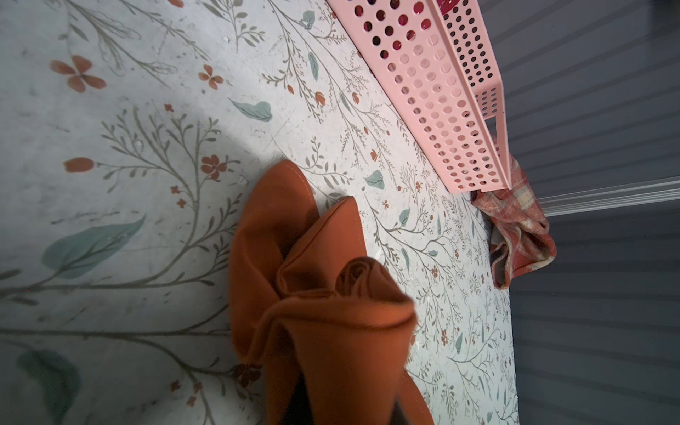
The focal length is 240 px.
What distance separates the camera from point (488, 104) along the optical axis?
17.13 inches

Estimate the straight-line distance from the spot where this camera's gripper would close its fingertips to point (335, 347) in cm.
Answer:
3.7

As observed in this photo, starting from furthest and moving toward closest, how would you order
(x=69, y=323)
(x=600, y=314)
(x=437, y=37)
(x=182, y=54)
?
(x=600, y=314) → (x=437, y=37) → (x=182, y=54) → (x=69, y=323)

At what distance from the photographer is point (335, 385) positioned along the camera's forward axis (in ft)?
0.188

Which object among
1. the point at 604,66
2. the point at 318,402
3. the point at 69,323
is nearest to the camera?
the point at 318,402

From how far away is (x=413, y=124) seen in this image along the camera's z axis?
30.5 centimetres

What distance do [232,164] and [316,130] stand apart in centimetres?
7.7

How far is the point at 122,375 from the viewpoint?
0.092m

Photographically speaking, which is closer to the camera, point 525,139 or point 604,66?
point 604,66

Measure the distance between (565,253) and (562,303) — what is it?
4.67 inches

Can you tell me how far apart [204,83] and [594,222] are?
0.843m

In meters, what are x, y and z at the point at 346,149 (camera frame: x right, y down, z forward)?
(0.007, -0.052, 0.214)

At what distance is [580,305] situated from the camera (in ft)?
1.742

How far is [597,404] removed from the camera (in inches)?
17.71

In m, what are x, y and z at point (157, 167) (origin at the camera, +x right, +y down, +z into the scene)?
(-0.085, -0.019, 0.111)

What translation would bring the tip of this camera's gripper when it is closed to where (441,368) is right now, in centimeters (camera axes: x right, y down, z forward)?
(12.0, 12.1, 18.3)

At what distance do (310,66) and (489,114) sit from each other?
378 mm

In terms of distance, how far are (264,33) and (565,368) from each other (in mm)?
756

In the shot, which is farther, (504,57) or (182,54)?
(504,57)

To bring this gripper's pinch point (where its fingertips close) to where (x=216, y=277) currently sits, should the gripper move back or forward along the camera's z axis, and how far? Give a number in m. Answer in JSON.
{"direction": "forward", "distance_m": 0.026}

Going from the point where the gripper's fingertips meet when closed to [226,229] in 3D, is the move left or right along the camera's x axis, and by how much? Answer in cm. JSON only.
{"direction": "left", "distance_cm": 6.1}

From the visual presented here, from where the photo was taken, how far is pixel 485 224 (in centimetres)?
52.4

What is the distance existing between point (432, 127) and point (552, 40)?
299 mm

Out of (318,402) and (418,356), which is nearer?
(318,402)

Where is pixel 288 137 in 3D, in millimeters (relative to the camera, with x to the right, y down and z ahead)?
(-36, -50, 169)

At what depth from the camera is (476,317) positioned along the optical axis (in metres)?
0.389

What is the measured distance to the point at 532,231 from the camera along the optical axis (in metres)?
0.481
